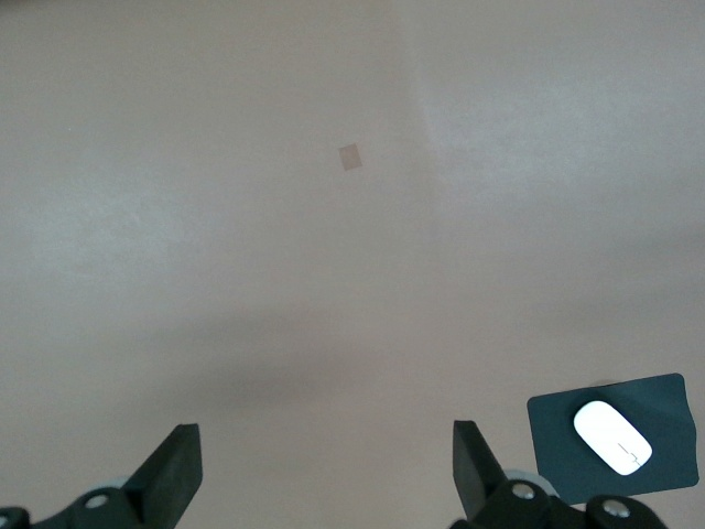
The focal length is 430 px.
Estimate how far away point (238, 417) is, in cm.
58.6
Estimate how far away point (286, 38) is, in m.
0.53
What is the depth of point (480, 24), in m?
0.52
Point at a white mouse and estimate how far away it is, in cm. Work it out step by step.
Location: (614, 438)
Opposite edges: (581, 407), (641, 466)
Apparent size = sqrt((641 - 581)^2 + (466 - 407)^2) = 84 px
Physical size: about 11.0 cm
Depth = focal length * physical size / apparent size = 430 * 11.0 / 84 = 56.3 cm
